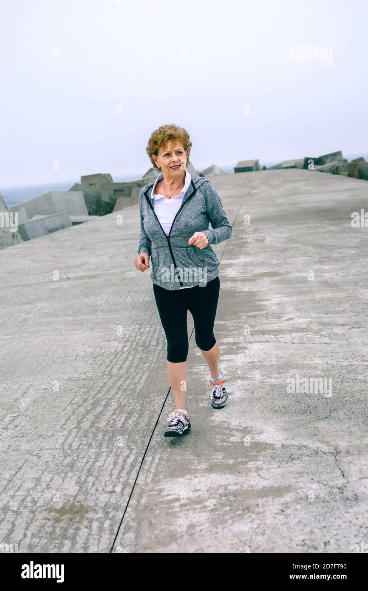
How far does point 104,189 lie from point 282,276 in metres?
18.7

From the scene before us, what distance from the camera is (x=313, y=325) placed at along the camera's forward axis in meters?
4.43

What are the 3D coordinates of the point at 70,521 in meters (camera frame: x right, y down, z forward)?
(-0.52, 1.04, 2.32)

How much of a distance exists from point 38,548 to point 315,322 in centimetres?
306

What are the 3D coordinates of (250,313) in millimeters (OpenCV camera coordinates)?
(650, 172, 4938)

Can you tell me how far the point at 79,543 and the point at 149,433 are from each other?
0.86 m

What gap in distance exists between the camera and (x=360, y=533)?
6.84 ft

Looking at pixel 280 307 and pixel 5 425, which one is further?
pixel 280 307

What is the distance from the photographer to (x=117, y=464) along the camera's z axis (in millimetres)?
2701

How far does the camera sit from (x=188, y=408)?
3.26 metres

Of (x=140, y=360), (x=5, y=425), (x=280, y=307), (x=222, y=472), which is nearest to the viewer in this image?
(x=222, y=472)

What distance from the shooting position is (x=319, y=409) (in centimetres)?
307

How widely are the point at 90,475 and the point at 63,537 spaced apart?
420 mm

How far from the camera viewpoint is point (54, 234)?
12344mm

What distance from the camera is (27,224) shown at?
468 inches

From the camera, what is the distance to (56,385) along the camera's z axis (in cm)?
379

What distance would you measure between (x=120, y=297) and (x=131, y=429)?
122 inches

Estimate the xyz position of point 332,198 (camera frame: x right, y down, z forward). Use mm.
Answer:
(3783, -2466, 12836)

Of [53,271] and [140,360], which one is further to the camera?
[53,271]

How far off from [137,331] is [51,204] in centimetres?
1252

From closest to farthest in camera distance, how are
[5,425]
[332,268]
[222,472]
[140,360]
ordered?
[222,472]
[5,425]
[140,360]
[332,268]

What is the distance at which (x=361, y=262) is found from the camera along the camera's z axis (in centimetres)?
632

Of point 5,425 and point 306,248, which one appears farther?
point 306,248
